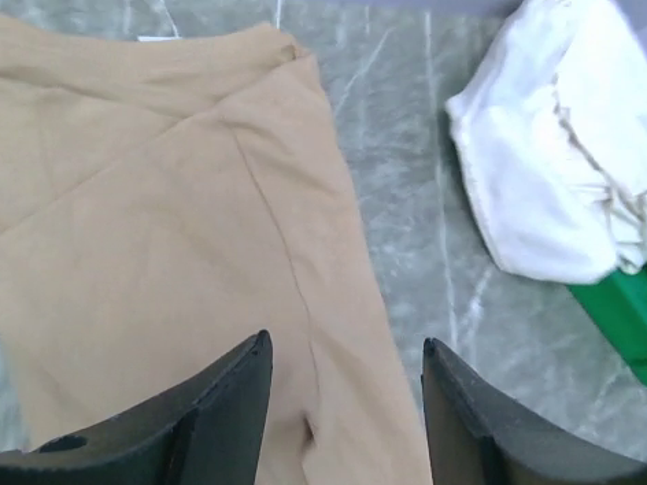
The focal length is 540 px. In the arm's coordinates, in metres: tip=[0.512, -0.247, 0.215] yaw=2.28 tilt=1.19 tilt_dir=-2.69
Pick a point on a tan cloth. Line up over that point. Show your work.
Tan cloth: at (144, 202)
Spot straight below the gripper: (171, 379)
Offset right in the picture ~ -0.027 m
Offset up in the picture ~ 0.106 m
Picture right, in the arm's axes = (cos(yaw), sin(yaw)) = (cos(2.28), sin(2.28)) = (-0.651, 0.759)
Picture up, in the arm's axes = (-sin(yaw), cos(yaw)) = (-0.759, -0.651)
Move = offset right * picture right + offset up * picture up = -0.027 * (-0.651, 0.759) + 0.106 * (-0.759, -0.651) = (-0.063, -0.089) m
Target = tip + move = (0.512, -0.247) + (-0.063, -0.089) = (0.449, -0.336) m
Length of the move = sqrt((-0.063)**2 + (-0.089)**2) = 0.109 m
Lined up already (within 0.02 m)? 0.109 >= 0.02, so no
